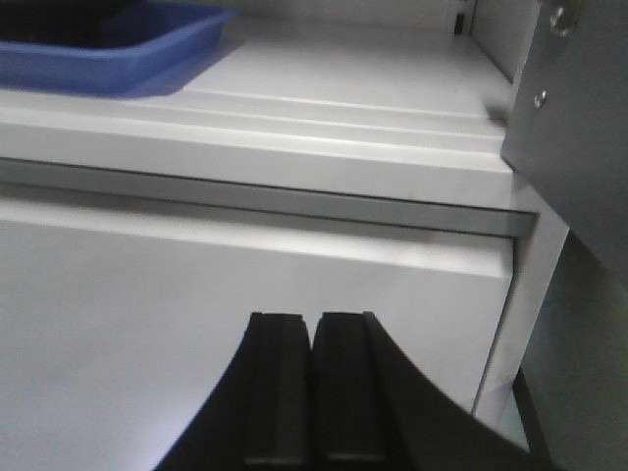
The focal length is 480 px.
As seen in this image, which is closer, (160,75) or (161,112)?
(161,112)

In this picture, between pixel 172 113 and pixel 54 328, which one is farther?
pixel 54 328

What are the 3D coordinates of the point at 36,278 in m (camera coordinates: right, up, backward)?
(-0.190, -0.040, -0.336)

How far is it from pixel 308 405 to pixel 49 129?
240 mm

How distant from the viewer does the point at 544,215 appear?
0.269m

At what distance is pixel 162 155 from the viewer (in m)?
0.267

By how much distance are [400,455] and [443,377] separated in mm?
293

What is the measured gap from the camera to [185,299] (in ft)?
1.094

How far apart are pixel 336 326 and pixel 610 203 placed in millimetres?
130

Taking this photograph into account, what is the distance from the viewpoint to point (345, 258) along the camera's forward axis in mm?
301

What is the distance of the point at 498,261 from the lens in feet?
0.969

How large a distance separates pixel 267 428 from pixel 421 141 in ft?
0.745

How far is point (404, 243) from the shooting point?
0.973ft

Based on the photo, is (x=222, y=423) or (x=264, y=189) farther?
(x=264, y=189)

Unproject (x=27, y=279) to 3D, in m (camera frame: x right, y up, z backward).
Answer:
(-0.195, -0.040, -0.335)

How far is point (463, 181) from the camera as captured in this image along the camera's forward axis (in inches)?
10.11

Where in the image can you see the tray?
[109, 50]

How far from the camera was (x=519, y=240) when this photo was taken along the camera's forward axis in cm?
29.0
